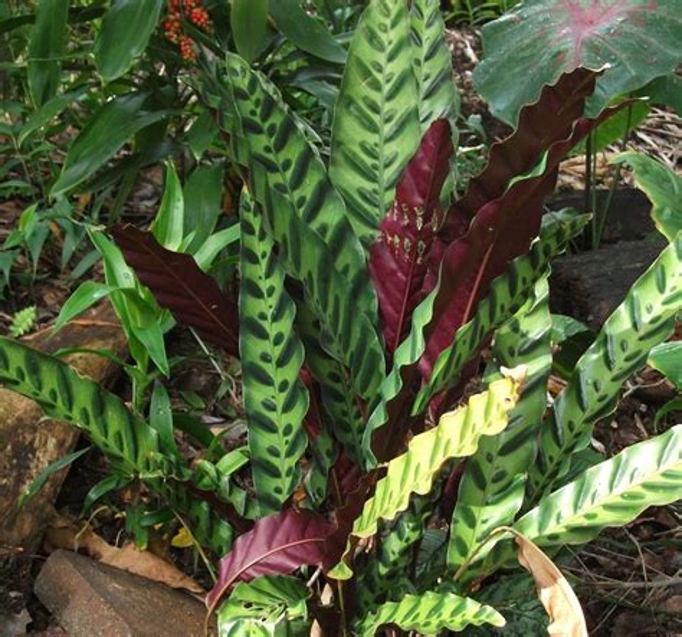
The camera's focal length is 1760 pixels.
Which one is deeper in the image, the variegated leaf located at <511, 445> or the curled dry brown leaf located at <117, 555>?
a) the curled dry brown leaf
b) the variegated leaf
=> a
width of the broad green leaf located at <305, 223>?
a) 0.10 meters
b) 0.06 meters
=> b
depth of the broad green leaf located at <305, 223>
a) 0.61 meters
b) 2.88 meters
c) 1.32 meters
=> c
